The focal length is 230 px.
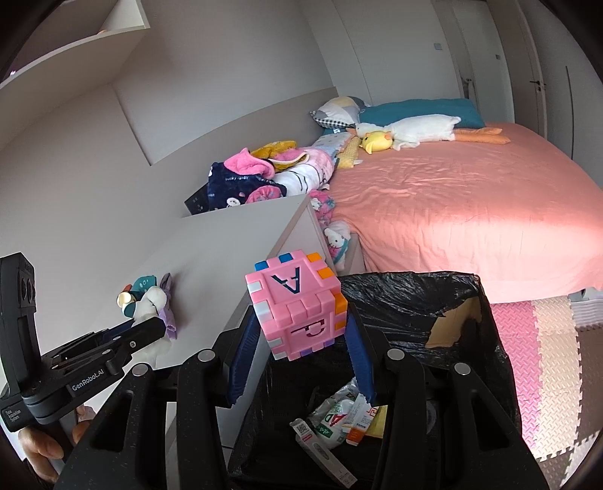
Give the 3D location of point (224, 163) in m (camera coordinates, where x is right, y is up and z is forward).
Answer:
(-0.267, 0.310, 0.725)

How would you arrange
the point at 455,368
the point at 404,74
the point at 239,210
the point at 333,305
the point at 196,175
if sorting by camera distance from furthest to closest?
the point at 404,74 → the point at 196,175 → the point at 239,210 → the point at 333,305 → the point at 455,368

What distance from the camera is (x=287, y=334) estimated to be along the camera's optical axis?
0.323 feet

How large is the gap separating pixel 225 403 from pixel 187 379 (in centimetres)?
1.5

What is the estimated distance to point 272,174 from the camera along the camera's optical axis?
0.744m

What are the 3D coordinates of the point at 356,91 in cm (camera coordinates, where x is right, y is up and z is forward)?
(65.5, 195.4, 224.0)

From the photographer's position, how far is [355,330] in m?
0.097

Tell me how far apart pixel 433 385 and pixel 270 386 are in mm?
296

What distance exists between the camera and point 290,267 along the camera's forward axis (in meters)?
0.114

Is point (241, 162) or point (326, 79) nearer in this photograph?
point (241, 162)

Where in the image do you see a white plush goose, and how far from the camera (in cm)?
(415, 130), 120.6 cm

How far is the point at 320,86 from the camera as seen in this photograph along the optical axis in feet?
6.160

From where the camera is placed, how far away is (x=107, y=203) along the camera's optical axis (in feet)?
1.563

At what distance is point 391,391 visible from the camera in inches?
2.40

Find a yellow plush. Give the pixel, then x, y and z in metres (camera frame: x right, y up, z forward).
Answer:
[377,141], at (0.474, 0.703, 1.280)

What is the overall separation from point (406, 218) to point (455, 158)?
62.1 cm

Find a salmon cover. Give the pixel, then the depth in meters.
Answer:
(471,211), 0.663 meters

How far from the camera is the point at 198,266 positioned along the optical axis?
1.380 feet

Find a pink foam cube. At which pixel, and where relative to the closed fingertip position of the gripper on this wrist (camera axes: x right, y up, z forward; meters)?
(298, 305), offset (-0.003, 0.014, -0.032)

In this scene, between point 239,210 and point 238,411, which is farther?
point 239,210

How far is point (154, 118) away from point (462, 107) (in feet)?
6.397
